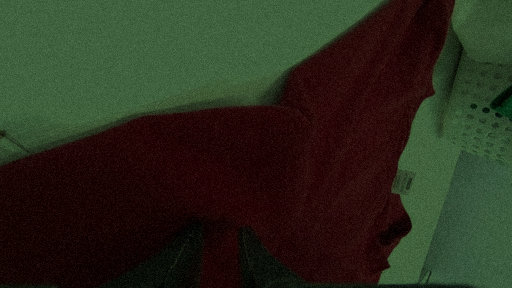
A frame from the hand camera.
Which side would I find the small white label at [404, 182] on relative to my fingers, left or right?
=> right
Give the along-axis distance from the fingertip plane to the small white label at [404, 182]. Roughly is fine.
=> 16 centimetres
